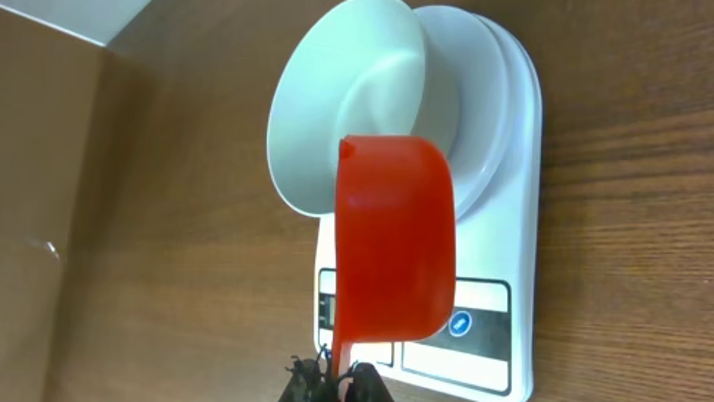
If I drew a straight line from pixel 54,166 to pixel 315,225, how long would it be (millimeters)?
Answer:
731 mm
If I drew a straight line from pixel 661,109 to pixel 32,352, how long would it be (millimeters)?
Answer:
977 mm
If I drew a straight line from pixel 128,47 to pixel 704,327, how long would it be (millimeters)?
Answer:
906 mm
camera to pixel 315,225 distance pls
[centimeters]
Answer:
37.8 cm
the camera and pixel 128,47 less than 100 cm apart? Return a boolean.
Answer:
true
